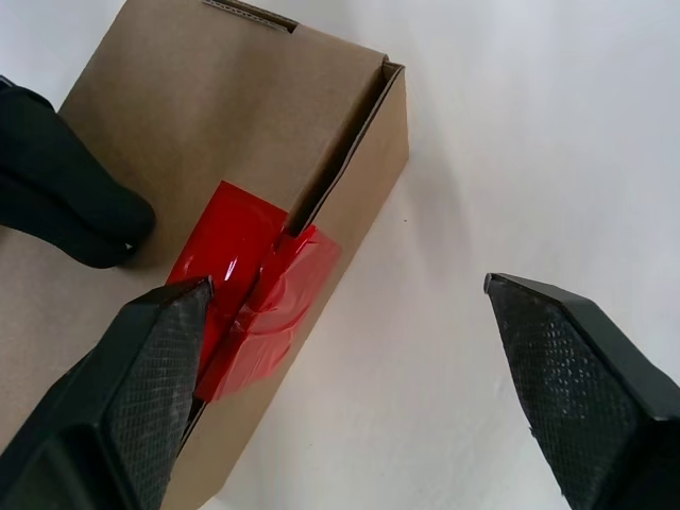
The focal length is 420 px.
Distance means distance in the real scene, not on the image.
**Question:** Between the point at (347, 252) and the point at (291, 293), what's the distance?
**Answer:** 1.4 inches.

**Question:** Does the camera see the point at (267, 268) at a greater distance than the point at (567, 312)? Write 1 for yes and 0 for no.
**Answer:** 1

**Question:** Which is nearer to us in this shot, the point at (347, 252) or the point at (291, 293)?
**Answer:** The point at (291, 293).

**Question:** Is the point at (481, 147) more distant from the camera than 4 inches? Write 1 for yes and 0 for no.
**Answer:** 1

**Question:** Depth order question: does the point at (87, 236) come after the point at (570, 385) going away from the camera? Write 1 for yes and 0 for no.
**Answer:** 1

